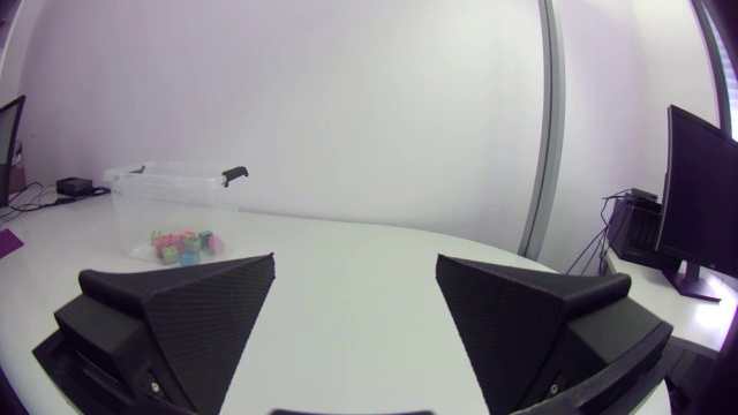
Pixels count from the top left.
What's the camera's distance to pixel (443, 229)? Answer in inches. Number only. 33.0
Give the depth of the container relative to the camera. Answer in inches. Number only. 13.4
